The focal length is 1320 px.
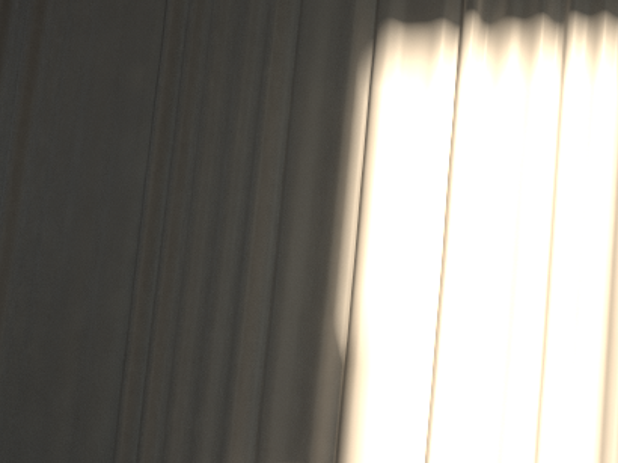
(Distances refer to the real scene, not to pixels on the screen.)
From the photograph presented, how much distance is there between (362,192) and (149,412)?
199 cm

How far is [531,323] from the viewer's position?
7823mm

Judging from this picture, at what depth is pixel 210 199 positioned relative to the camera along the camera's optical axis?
8857mm

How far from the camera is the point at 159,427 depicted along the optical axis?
28.3 feet

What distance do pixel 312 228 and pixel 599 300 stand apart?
191 centimetres

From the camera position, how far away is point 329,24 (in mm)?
8773

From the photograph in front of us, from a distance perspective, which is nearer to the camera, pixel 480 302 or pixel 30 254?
pixel 480 302

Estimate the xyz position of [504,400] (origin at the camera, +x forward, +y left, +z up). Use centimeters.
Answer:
(774, -115, -100)

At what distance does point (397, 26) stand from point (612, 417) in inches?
112

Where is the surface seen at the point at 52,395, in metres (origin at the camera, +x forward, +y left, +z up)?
(8.97, 1.73, -1.11)

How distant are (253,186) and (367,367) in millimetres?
1441

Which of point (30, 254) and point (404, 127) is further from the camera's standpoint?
point (30, 254)

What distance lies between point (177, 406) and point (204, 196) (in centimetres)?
140

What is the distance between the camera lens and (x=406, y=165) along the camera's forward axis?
27.4 ft

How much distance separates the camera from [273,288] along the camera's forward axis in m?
8.57

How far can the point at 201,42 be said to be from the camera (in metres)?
9.14

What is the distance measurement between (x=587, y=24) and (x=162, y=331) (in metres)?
3.33

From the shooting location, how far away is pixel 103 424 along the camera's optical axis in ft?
28.9

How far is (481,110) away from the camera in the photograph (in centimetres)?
826

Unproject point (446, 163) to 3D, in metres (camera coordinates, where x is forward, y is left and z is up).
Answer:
(8.27, -0.86, 0.42)
